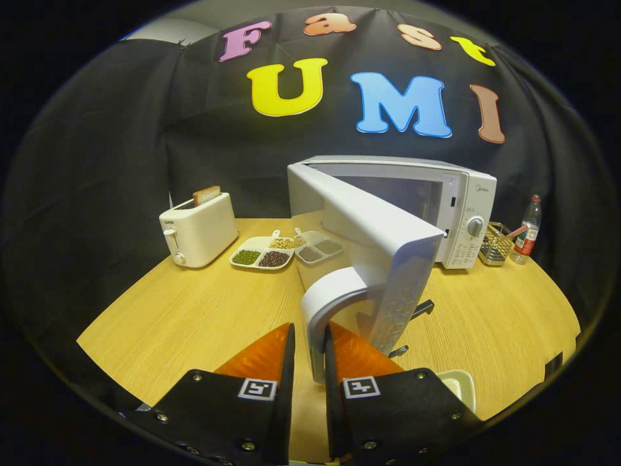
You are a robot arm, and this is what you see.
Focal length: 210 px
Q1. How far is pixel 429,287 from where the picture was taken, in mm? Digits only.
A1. 361

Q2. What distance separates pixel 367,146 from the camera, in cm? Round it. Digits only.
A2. 67

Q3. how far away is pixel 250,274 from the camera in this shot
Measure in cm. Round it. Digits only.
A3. 46

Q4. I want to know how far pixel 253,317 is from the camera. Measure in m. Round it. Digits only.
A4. 0.33

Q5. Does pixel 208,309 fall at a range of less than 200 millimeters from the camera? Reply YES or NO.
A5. NO

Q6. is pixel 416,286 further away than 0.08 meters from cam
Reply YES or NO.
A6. YES

